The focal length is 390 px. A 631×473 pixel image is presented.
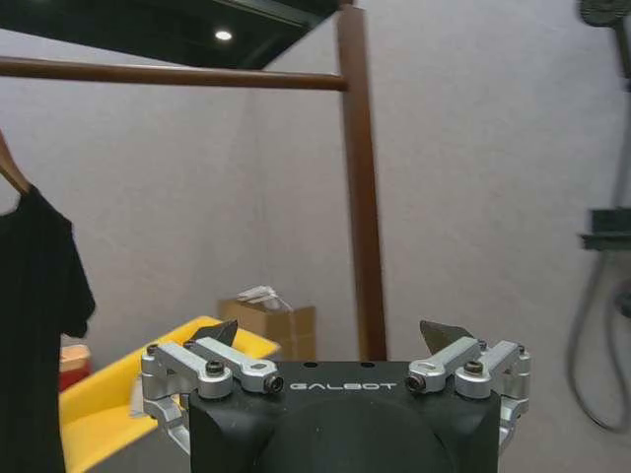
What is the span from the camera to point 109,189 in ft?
3.992

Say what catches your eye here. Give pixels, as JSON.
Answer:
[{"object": "bar", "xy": [169, 74]}, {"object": "black garment", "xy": [35, 326]}]

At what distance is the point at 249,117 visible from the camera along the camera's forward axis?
147.3cm
